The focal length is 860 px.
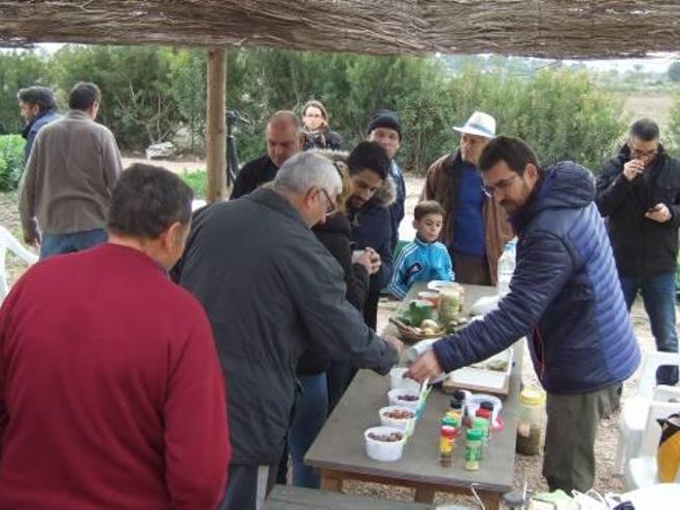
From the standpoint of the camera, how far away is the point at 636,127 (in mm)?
5091

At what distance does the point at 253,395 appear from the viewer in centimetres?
251

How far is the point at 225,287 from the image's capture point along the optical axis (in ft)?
8.15

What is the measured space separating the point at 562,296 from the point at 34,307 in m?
1.81

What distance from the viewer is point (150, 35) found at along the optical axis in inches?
159

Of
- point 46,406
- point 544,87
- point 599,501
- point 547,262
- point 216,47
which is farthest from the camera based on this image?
point 544,87

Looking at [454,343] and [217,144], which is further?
[217,144]

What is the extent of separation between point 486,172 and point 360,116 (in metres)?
15.0

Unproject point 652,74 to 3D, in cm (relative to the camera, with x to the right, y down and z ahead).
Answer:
(1557, -898, 4225)

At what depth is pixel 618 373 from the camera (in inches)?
120

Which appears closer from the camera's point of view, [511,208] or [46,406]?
[46,406]

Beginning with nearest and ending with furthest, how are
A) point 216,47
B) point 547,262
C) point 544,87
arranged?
point 547,262 → point 216,47 → point 544,87

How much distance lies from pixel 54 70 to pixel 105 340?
18803mm

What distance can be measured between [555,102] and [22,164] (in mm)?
9428

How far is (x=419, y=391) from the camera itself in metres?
2.97

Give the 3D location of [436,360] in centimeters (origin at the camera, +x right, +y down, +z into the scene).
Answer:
(33, 36, 293)

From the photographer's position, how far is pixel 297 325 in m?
2.57

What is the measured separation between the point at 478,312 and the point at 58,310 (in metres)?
2.68

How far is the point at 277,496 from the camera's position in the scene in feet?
8.12

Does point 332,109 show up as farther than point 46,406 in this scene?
Yes

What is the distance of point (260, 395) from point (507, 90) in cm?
1507

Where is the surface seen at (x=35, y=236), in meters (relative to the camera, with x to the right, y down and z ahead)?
(-2.10, -0.13, 5.98)

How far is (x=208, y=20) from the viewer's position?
3.81m
